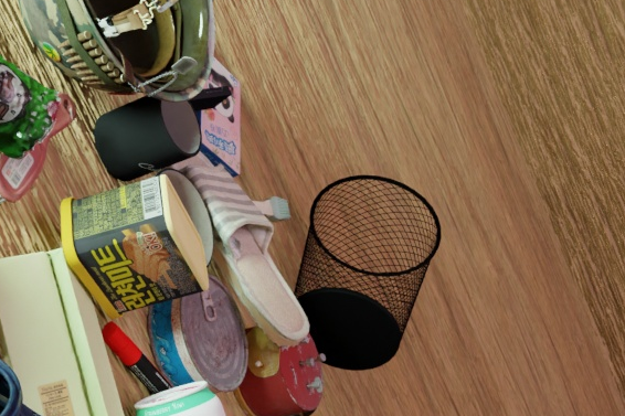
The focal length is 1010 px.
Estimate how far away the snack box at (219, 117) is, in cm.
127.9
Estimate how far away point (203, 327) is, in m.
1.067
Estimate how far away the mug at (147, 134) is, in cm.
109.1
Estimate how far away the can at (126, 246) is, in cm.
95.0
